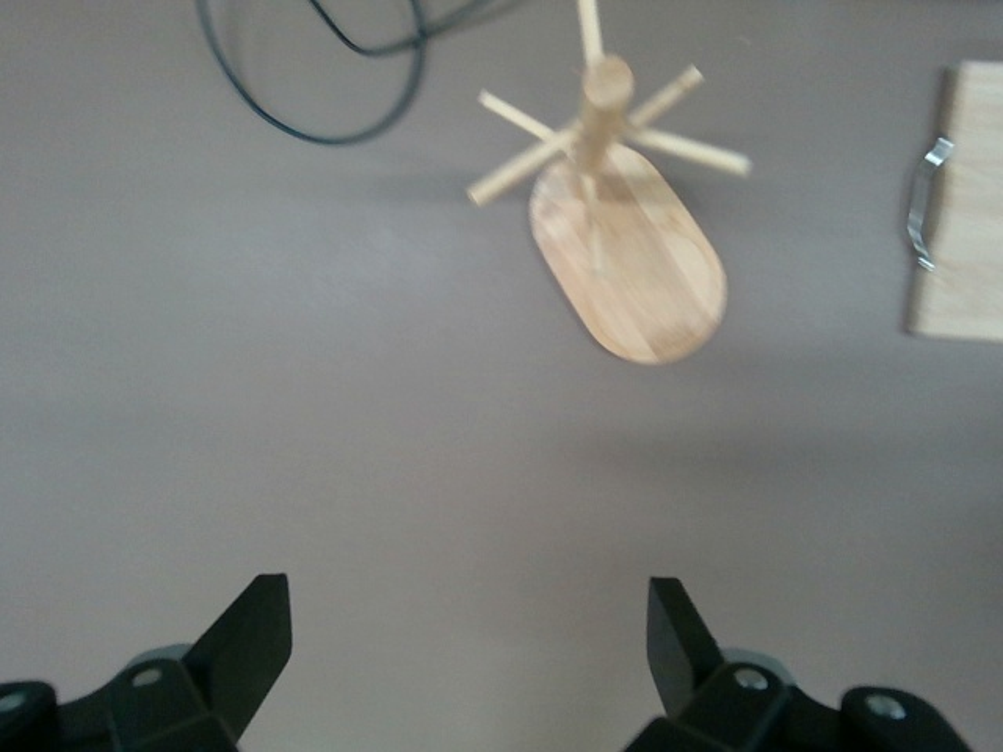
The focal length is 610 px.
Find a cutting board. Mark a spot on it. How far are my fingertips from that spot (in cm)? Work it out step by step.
Where the fingertips would meet: at (468, 612), depth ≈ 16.4 cm
Cutting board: at (956, 296), depth ≈ 55.3 cm
Ahead = object depth - fingertip depth = 55.3 - 16.4 = 38.9 cm
Right of the fingertips ≈ 42.4 cm
Down from the fingertips ≈ -14.1 cm
Distance = √(ahead² + right² + down²) = √(38.9² + 42.4² + (-14.1)²) = 59.2 cm
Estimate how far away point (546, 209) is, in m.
0.57
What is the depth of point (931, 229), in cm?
55.4
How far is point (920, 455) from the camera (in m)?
0.59
